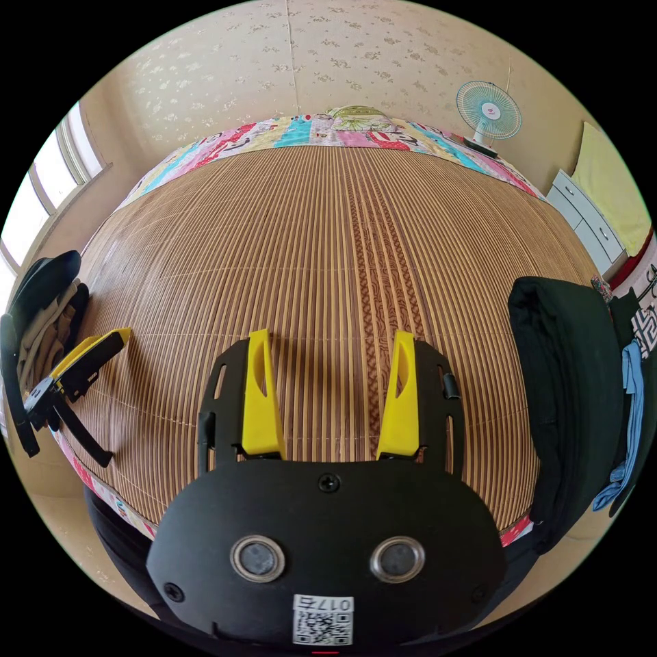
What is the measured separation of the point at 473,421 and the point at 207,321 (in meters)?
0.239

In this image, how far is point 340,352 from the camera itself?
0.139 m

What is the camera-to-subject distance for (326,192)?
8.90 inches

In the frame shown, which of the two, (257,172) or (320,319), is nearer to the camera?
(320,319)

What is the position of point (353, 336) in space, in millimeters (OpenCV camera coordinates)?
(19, 1, 144)

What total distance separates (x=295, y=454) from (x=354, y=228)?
0.724 feet

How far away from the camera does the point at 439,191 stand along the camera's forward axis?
248mm

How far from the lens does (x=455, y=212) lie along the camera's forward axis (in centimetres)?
22.1

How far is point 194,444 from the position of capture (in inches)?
4.39

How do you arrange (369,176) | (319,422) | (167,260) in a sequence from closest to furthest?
(319,422), (167,260), (369,176)

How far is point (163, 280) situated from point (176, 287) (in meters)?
0.032

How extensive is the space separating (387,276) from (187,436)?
22.0cm

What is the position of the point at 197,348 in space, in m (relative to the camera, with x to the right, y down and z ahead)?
(-0.111, 0.011, 0.141)

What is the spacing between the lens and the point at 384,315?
0.151m

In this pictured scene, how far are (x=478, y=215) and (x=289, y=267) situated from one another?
33.0 centimetres

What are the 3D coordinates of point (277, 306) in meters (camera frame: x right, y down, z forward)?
(-0.042, -0.023, 0.155)

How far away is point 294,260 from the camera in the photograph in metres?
0.173

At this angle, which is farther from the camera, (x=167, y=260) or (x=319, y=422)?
(x=167, y=260)

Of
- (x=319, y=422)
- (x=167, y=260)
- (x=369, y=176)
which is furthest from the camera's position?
(x=369, y=176)

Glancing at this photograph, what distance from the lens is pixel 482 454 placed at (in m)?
0.104

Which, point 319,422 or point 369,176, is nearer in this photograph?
point 319,422

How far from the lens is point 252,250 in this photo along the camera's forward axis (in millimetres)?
181

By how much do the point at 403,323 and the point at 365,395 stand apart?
6.5 cm
